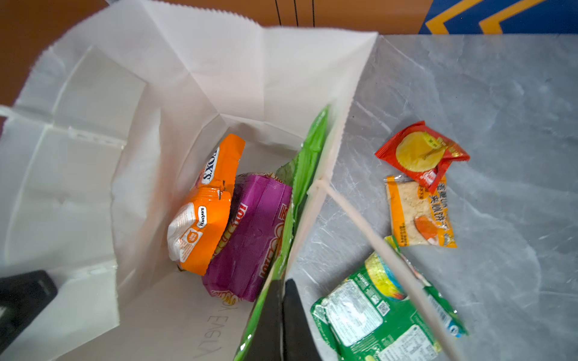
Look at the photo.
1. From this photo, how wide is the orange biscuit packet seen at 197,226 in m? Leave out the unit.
0.040
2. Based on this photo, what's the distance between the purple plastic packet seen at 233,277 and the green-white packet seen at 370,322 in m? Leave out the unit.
0.190
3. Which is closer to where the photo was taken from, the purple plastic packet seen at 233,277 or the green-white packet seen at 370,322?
purple plastic packet
